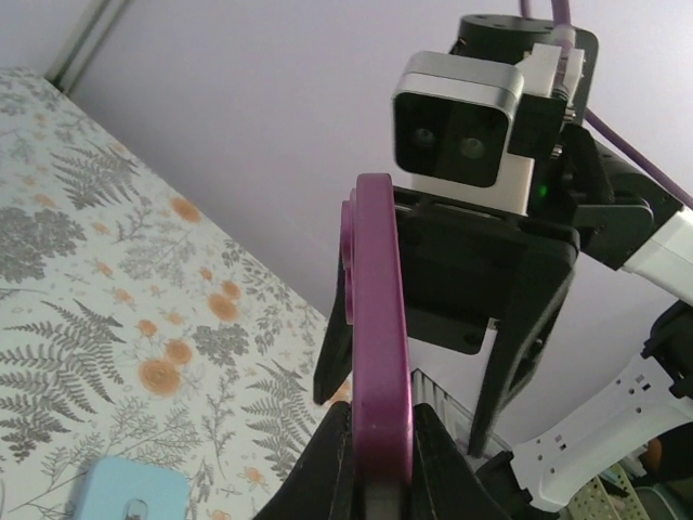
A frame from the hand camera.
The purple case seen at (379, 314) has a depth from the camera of 7 cm.
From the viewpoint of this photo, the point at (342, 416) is 8 cm away.
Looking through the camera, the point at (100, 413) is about 39 cm away.
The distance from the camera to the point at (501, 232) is 19 cm.
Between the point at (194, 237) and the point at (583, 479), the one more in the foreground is the point at (583, 479).
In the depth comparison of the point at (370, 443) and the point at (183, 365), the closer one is the point at (370, 443).
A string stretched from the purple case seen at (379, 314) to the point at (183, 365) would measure 46 cm.
